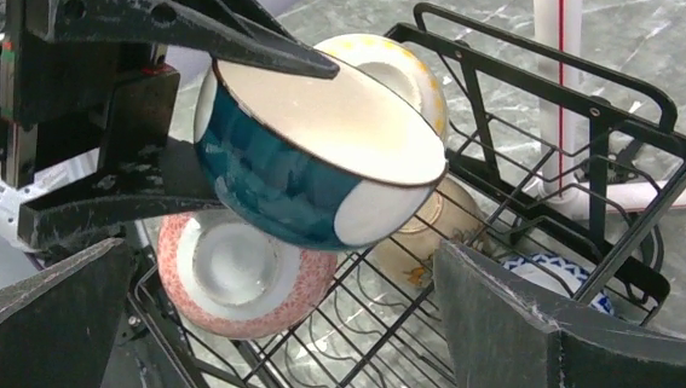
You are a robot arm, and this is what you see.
The point at x=385, y=370 and the point at x=321, y=114: which one is nearer to the camera?
point at x=321, y=114
Is the point at x=196, y=181 further back in the scene than the point at x=652, y=151? (yes/no)
No
Estimate the camera's range to the point at x=292, y=126. (in m) Digits only.
0.195
How far is the point at x=292, y=126 from the point at x=321, y=114 in m? Digits only.
0.022
